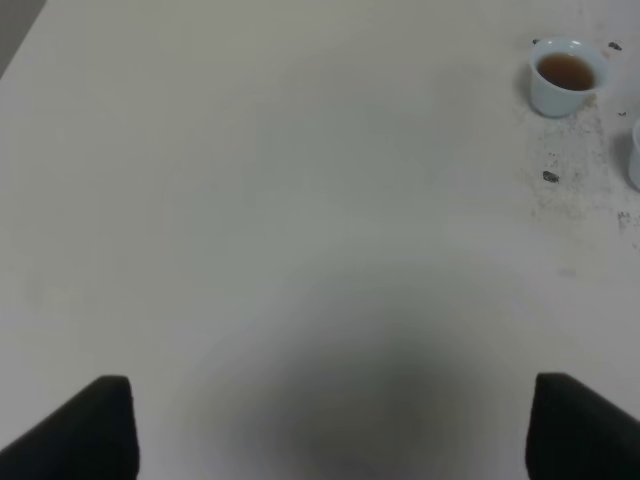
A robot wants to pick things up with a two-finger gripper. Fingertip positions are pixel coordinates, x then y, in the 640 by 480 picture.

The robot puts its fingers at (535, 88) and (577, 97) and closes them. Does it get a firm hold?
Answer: No

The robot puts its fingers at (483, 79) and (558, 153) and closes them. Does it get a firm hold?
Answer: No

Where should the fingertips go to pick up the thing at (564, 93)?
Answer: [[526, 55], [595, 127]]

